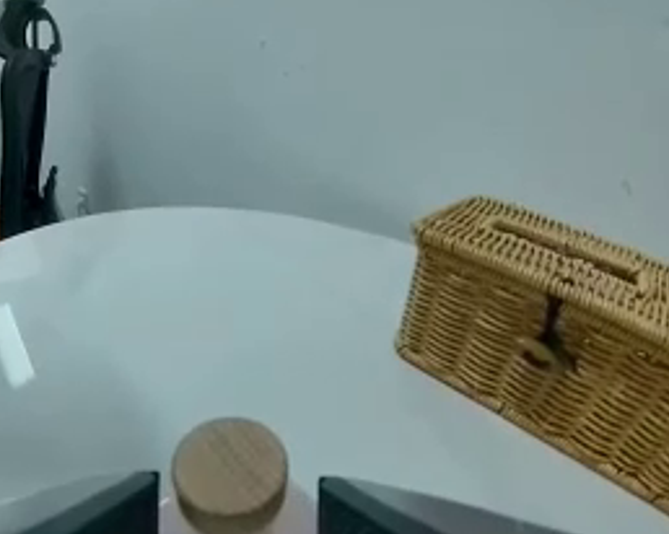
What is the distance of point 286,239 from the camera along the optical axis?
0.48 metres

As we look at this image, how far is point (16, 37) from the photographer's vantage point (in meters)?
0.67

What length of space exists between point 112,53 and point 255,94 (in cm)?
65.6

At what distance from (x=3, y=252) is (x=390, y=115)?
509mm

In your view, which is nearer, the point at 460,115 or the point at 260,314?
the point at 260,314

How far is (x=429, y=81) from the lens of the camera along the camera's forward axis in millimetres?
435

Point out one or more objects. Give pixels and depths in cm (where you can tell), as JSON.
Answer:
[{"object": "wicker basket", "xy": [626, 361]}, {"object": "white worktop", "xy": [68, 335], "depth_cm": 27.1}]

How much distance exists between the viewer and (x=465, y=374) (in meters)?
0.27

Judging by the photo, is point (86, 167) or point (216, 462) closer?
point (216, 462)

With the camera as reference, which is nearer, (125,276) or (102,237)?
(125,276)

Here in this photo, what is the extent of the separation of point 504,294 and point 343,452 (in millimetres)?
134

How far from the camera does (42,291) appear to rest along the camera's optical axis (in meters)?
0.32

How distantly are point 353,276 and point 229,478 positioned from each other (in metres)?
0.34

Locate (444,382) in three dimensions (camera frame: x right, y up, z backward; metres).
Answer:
(0.082, -0.083, -0.285)

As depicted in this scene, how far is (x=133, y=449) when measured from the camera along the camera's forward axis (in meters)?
0.20

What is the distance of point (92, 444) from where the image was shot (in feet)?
0.63

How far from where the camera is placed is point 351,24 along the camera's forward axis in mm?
469

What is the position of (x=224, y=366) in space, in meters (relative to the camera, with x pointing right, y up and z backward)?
(-0.079, -0.074, -0.274)
